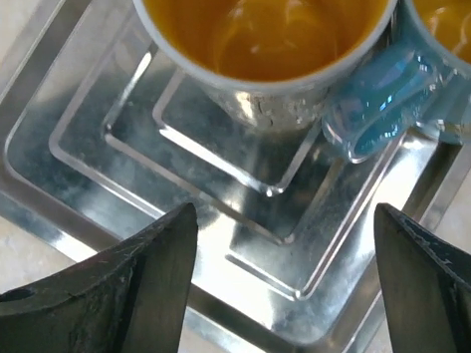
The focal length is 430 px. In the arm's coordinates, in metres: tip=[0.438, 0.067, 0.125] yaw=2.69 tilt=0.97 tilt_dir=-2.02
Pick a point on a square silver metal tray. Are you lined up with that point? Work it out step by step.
Square silver metal tray: at (99, 144)
Spot straight below the gripper: (290, 206)
Gap right in the picture ≈ -0.112 m
Gap up in the picture ≈ 0.036 m
Picture right, in the arm's axes = (cos(yaw), sin(yaw)) = (cos(2.69), sin(2.69)) = (-0.900, 0.436)
Picture up, in the arm's axes = (-sin(yaw), cos(yaw)) = (-0.436, -0.900)
Move = gap right × picture right + gap up × picture up = -0.112 × (-0.900, 0.436) + 0.036 × (-0.436, -0.900) = (0.085, -0.081) m
Goal = tip + move = (0.438, 0.067) + (0.085, -0.081) = (0.523, -0.014) m
Length of the move = √(0.085² + (-0.081)²) = 0.117 m
Lined up (within 0.02 m)? 0.117 ≥ 0.02, so no
